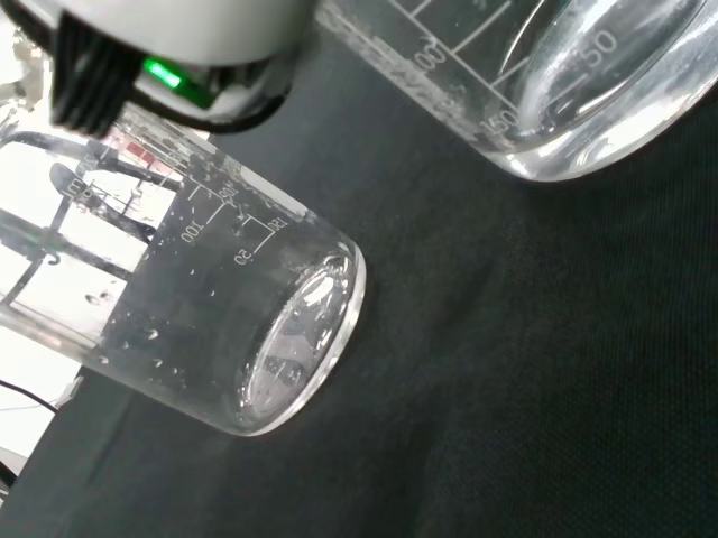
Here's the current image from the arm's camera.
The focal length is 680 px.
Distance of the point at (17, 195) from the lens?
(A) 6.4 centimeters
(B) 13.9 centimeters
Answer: (B) 13.9 centimeters
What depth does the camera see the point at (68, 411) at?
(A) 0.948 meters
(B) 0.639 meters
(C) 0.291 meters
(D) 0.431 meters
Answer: (D) 0.431 meters
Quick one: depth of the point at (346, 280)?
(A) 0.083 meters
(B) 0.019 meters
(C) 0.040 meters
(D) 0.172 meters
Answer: (D) 0.172 meters
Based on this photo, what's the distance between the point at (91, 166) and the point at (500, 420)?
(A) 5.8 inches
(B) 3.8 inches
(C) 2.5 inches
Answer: (B) 3.8 inches
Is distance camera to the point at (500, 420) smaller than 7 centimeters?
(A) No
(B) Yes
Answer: (A) No
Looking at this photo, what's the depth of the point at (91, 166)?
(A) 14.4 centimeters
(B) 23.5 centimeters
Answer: (A) 14.4 centimeters
